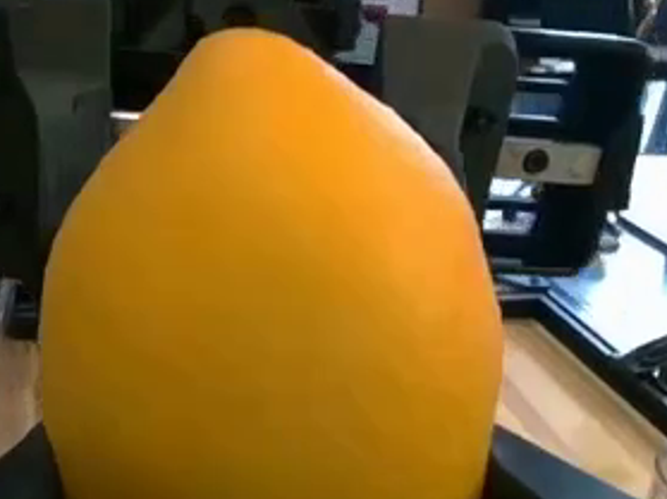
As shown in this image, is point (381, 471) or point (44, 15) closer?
point (381, 471)

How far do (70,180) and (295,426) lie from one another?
94 mm

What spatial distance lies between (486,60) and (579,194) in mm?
47

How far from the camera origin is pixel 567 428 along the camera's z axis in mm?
553

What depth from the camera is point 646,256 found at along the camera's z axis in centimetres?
333.4

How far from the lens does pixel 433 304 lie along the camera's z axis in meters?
0.081

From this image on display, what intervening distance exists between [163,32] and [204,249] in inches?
4.71

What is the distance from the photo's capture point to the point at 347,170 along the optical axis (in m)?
0.081

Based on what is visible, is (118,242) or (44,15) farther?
(44,15)

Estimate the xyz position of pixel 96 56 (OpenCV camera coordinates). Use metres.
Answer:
(-0.047, -0.039, 0.153)

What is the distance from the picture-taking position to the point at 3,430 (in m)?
0.453

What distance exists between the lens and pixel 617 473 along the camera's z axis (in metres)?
0.515

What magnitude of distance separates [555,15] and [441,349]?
8.201 ft

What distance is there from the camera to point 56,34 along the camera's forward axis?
15.1 centimetres

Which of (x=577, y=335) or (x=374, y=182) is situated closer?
(x=374, y=182)

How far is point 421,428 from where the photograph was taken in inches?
3.15

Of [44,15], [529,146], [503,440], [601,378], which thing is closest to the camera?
[503,440]

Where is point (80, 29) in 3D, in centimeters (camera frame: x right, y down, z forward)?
(-5.0, -4.4, 15.2)

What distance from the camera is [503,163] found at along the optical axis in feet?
0.645

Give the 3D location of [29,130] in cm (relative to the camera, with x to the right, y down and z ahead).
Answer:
(-6.1, -2.4, 15.1)

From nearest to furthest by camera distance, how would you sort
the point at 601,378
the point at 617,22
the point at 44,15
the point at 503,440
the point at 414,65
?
the point at 503,440
the point at 44,15
the point at 414,65
the point at 601,378
the point at 617,22
